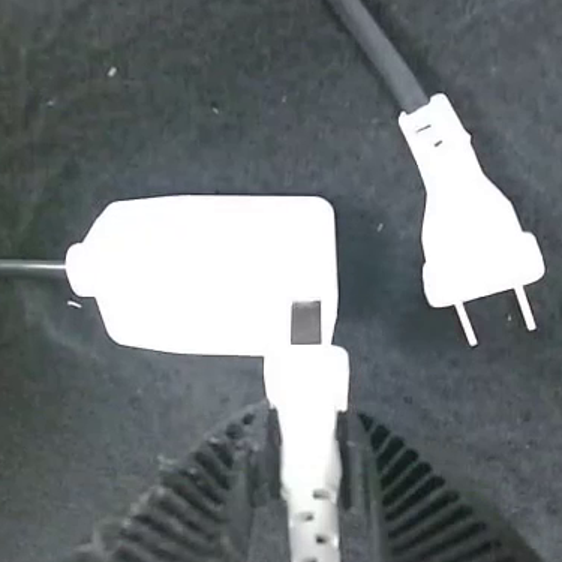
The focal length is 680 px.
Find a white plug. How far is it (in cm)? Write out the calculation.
Pixel: (480, 254)
Opposite edges: (434, 97), (489, 295)
Size in pixels = √((489 − 434)² + (295 − 97)²) = 205 px
Actual size ≈ 3.9 cm
Distance = focal length × actual size ÷ size in pixels = 680 × 3.9 ÷ 205 = 12.9 cm
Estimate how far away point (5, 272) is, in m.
0.159
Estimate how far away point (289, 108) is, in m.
0.130
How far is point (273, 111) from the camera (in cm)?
13.0
